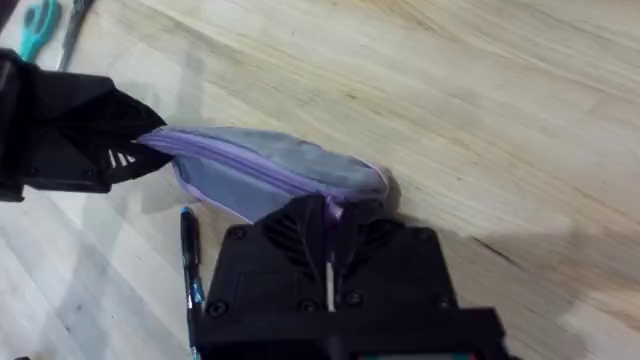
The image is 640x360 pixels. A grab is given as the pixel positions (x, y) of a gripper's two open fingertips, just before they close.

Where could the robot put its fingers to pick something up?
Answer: [[179, 268], [206, 262]]

